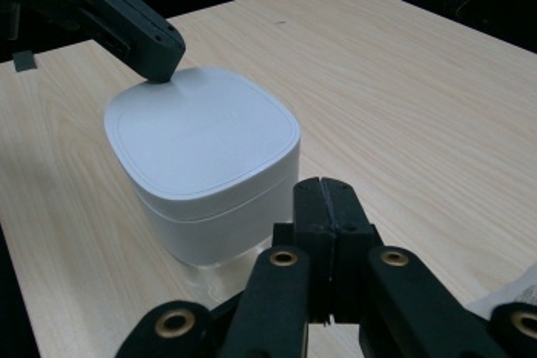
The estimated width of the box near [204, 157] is 7.1 cm.
